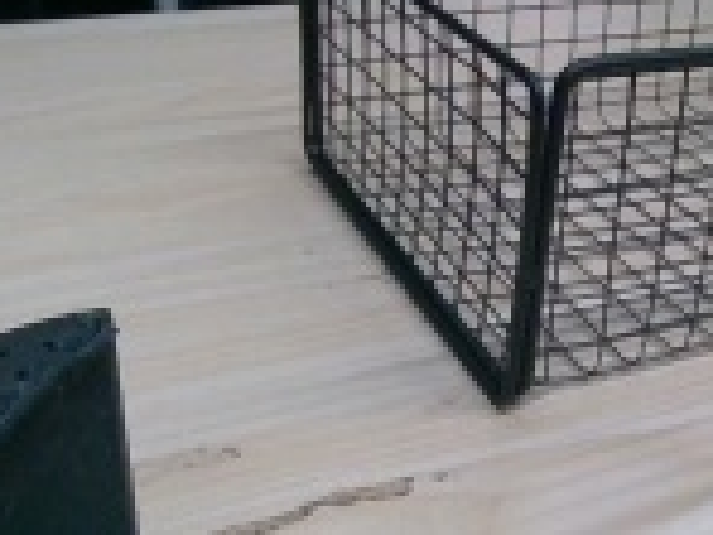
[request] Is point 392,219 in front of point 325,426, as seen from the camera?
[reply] no
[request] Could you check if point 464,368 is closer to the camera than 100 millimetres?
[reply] no
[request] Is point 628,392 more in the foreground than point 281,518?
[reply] no
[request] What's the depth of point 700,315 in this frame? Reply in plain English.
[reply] Roughly 260 millimetres.
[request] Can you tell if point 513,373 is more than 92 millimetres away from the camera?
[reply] yes
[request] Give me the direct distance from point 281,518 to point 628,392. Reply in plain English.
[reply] The distance is about 84 millimetres.
